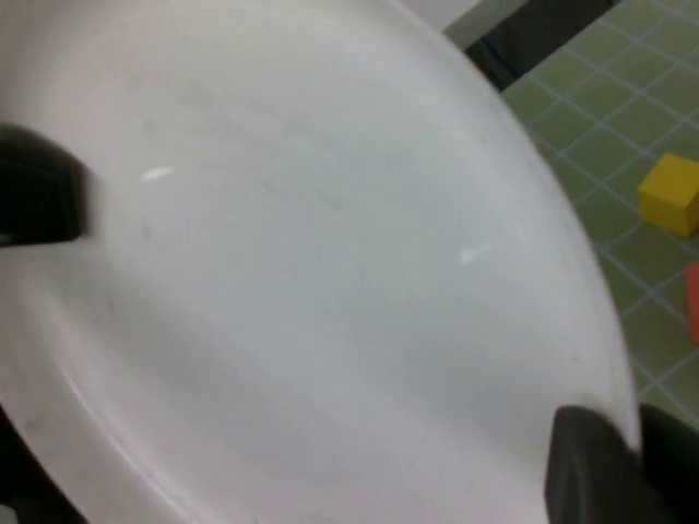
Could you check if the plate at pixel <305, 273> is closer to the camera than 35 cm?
Yes.
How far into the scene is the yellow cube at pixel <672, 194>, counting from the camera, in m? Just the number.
0.431
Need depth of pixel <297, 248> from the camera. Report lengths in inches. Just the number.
6.0
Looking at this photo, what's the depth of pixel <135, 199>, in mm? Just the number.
176
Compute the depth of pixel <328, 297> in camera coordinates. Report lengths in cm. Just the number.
15.3
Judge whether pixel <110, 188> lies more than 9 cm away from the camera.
Yes.
